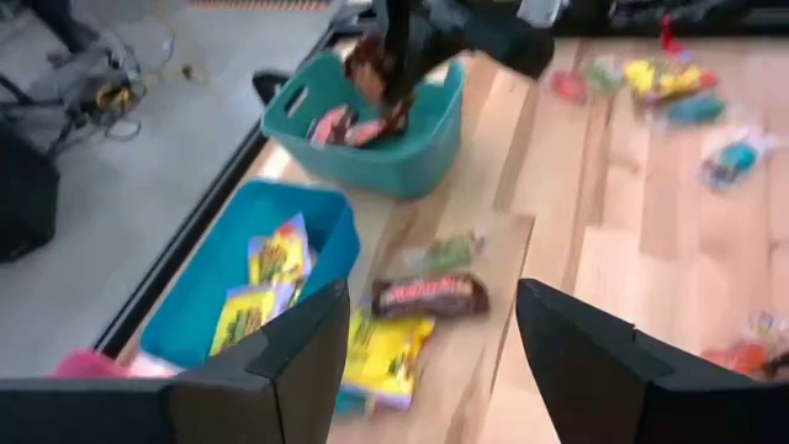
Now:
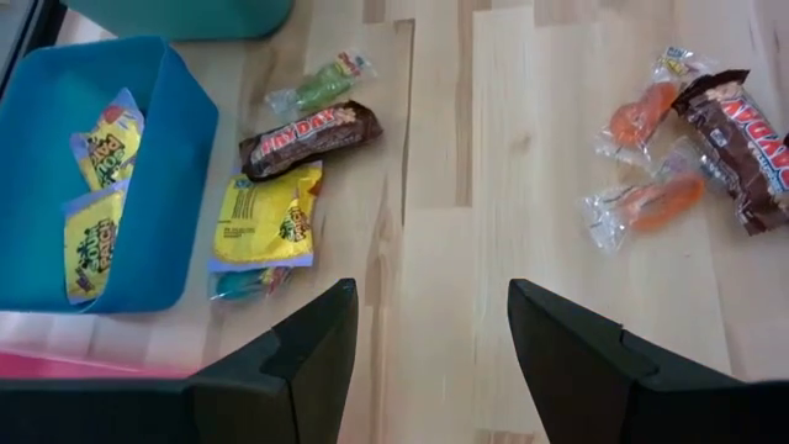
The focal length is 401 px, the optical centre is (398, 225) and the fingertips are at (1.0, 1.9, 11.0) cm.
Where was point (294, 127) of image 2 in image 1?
[421, 286]
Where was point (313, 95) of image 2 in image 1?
[440, 260]
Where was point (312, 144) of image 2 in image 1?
[432, 304]
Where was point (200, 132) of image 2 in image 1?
[345, 263]
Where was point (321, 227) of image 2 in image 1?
[421, 372]
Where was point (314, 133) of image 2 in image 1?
[436, 296]
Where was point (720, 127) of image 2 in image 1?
out of view
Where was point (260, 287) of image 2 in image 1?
[362, 410]
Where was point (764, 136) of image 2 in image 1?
out of view
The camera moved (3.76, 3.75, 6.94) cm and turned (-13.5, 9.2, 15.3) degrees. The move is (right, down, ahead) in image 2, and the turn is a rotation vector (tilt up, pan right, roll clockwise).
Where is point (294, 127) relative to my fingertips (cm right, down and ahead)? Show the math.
Match in image 1: (421, 286)
Lens distortion: small
With the camera's turn undone = (421, 286) rotated by (13.5, -9.2, -15.3) degrees = (360, 192)
Disparity in x = 360 - 294 = 66 px
Pixels from centre = 360 - 398 = -38 px
Depth = (focal length * move right - pixels from centre * move ahead) / disparity = (401 * 3.76 - (-38) * 6.94) / 66 = (1507.76 - (-263.72)) / 66 = 1771.48 / 66 = 26.8 cm
Right of the camera = (x - centre x) * depth / focal length = (294 - 398) * 26.8 / 401 = -7.0 cm
Down from the camera = (y - centre y) * depth / focal length = (127 - 225) * 26.8 / 401 = -6.5 cm
Offset = (right, down, depth) - fingertips = (-7.0, -6.5, 26.8) - (1.0, 1.9, 11.0) = (-8.0, -8.4, 15.8) cm
Would the fingertips close on that exact spot? no
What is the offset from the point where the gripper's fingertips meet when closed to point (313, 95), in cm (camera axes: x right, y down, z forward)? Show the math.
Match in image 1: (440, 260)
Lens distortion: small
With the camera's turn undone = (440, 260) rotated by (13.5, -9.2, -15.3) degrees = (371, 162)
Disparity in y = 162 - 95 = 67 px
Pixels from centre = 162 - 225 = -63 px
Depth = (focal length * move down - pixels from centre * move ahead) / disparity = (401 * 3.75 - (-63) * 6.94) / 67 = (1503.75 - (-437.22)) / 67 = 1940.97 / 67 = 29.0 cm
Right of the camera = (x - centre x) * depth / focal length = (313 - 398) * 29.0 / 401 = -6.1 cm
Down from the camera = (y - centre y) * depth / focal length = (95 - 225) * 29.0 / 401 = -9.4 cm
Offset = (right, down, depth) - fingertips = (-6.1, -9.4, 29.0) - (1.0, 1.9, 11.0) = (-7.1, -11.3, 18.0) cm
Would the fingertips close on that exact spot? no
